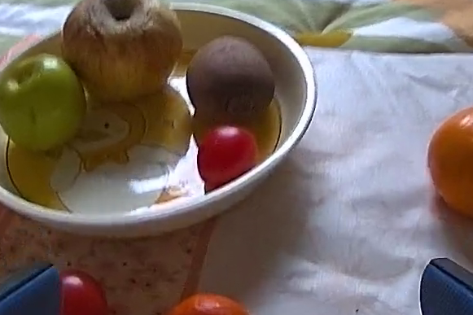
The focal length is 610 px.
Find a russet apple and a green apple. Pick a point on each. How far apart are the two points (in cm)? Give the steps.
Russet apple: pixel (123, 44), depth ~ 33.2 cm
Green apple: pixel (40, 102), depth ~ 31.4 cm
Offset across the image ~ 5.4 cm
Depth offset = 33.2 - 31.4 = 1.8 cm
Distance = sqrt(offset across the image**2 + depth offset**2) = sqrt(5.4**2 + 1.8**2) = 5.7 cm
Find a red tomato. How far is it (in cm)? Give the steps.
Position in the image: (227, 155)
Opposite edges: (198, 165), (256, 142)
Span in the image = sqrt((256 - 198)**2 + (165 - 142)**2) = 62 px
Real span ~ 3.1 cm
Depth = focal length * real span / span in the image = 610 * 3.1 / 62 = 30.5 cm
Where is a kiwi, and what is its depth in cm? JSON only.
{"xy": [231, 78], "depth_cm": 33.1}
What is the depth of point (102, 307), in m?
0.25
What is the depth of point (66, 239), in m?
0.29
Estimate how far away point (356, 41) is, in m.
0.73
